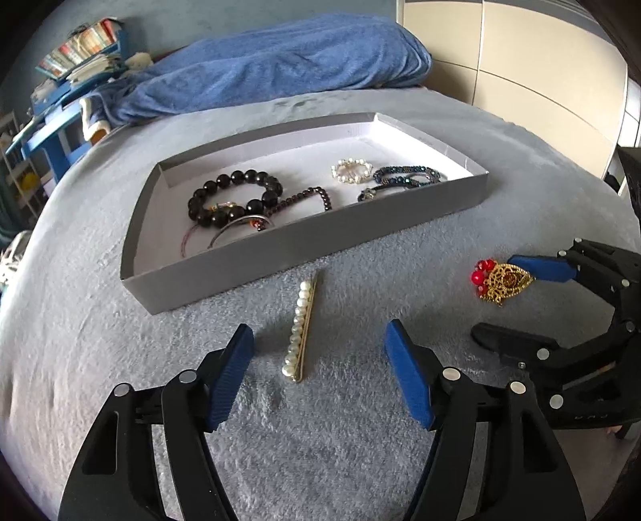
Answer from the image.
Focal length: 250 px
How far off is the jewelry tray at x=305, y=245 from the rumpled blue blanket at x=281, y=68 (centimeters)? 84.6 cm
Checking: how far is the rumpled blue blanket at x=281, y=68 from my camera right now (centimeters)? 64.7 cm
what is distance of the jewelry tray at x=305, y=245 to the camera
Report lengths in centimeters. 14.2 cm
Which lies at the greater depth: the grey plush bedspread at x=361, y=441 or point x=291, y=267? point x=291, y=267
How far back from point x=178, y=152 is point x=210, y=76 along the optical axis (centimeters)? 28.3 cm
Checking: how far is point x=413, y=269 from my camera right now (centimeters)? 15.1 cm
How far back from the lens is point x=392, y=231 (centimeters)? 17.0 cm
